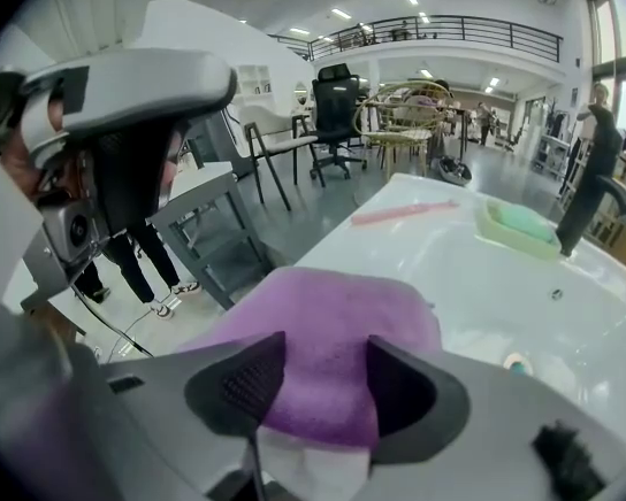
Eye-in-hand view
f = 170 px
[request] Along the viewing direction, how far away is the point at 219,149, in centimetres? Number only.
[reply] 181.5
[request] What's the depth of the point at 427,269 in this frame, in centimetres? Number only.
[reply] 16.1
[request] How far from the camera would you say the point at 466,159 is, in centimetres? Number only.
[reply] 180.5
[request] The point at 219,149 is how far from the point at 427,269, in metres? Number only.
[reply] 2.420
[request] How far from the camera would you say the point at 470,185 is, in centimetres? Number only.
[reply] 122.4
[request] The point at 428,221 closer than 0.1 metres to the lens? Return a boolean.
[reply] False
